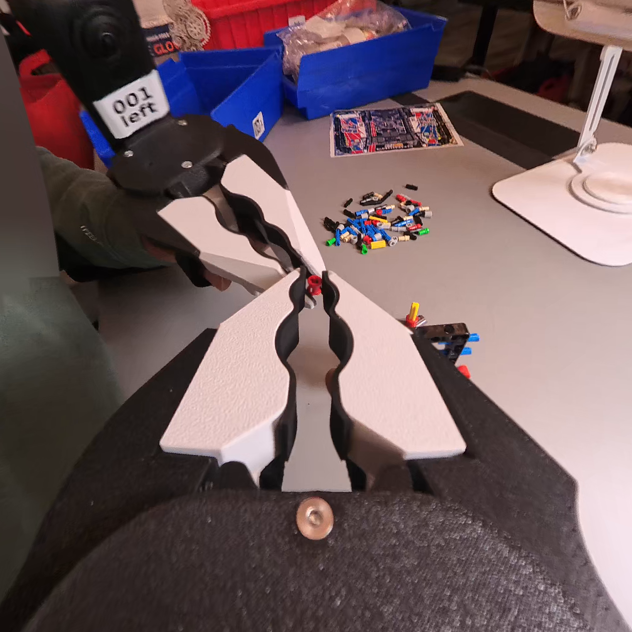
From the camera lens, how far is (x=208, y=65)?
1.861ft

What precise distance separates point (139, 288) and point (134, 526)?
0.354 metres

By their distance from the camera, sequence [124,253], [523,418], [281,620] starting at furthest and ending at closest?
1. [124,253]
2. [523,418]
3. [281,620]

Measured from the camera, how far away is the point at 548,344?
0.859 ft

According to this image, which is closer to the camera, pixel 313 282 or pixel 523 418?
pixel 313 282

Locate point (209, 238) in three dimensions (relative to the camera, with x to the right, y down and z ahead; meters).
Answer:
(-0.056, -0.042, 0.163)

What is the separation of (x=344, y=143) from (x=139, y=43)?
16.01 inches

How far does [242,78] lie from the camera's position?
22.47 inches

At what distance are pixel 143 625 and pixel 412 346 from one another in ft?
0.250

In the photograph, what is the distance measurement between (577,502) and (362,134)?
0.537m

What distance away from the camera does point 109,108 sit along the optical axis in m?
0.167

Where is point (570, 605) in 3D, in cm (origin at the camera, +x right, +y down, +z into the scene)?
(3.4, 3.8, 4.3)

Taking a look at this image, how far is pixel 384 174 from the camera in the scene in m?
0.435

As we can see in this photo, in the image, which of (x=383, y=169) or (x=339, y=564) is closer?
(x=339, y=564)

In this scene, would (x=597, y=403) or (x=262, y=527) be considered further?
(x=597, y=403)

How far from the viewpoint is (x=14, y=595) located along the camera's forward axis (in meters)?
0.047

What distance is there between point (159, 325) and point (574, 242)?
438 mm

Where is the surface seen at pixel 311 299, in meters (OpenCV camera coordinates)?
(-0.002, -0.009, 0.156)

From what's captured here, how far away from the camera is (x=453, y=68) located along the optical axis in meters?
0.589

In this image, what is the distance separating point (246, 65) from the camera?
554mm

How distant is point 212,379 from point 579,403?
0.895 ft

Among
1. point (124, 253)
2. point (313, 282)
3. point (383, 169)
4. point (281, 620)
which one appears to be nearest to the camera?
point (281, 620)

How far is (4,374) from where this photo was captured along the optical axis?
183 mm
